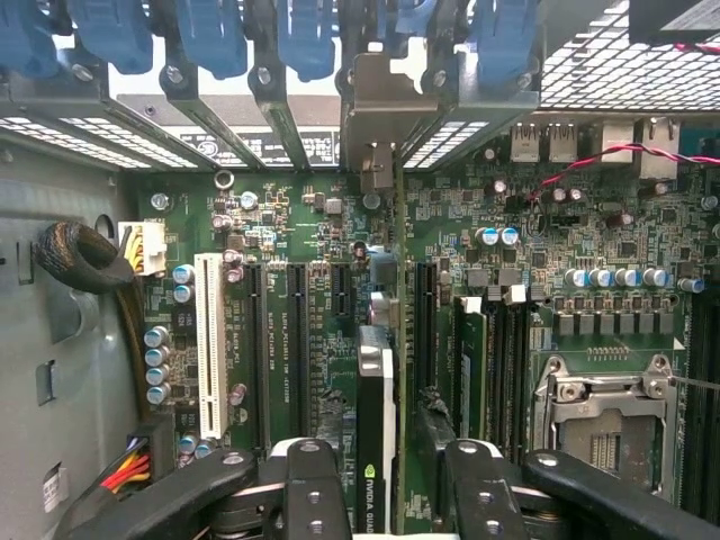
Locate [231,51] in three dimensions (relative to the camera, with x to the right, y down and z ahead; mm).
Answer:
(-27, -46, 91)

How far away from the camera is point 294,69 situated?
95mm

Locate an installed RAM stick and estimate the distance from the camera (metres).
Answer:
(473, 360), 0.201 metres

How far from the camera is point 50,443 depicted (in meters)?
0.156

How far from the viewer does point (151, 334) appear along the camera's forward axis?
207 millimetres

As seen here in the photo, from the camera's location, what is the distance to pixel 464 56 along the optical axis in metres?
0.102

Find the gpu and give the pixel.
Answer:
[377, 388]

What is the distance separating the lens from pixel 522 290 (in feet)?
0.662

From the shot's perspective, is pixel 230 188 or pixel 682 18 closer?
pixel 682 18

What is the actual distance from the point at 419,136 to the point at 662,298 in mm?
168

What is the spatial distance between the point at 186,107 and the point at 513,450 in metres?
0.211

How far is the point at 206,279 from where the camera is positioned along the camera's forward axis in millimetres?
202

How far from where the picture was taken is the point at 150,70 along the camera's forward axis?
9.7 cm

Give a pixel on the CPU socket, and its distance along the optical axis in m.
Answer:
[602,417], 0.225 m

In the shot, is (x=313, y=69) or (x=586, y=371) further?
(x=586, y=371)

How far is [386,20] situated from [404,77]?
13 mm

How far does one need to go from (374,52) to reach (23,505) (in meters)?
0.174

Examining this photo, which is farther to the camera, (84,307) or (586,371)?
(586,371)

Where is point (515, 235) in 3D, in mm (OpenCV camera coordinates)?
(75, -19, 210)

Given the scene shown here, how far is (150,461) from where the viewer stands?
0.638 ft
